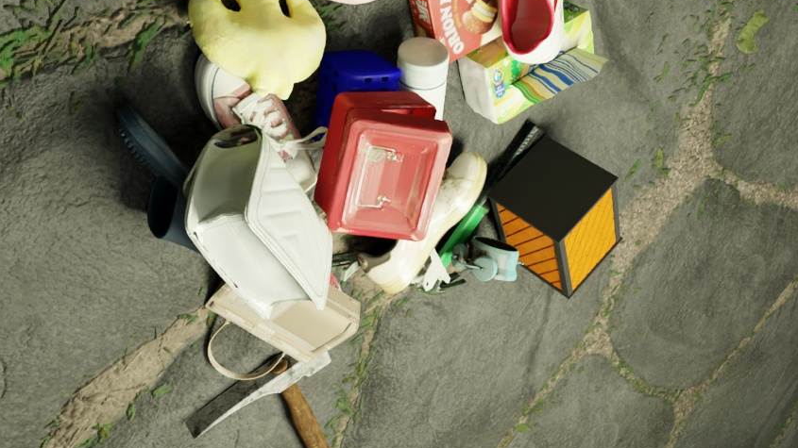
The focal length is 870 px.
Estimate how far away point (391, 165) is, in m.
0.98
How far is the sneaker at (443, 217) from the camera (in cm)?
125.4
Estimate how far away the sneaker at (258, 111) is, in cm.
103.3
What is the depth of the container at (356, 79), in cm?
109.5
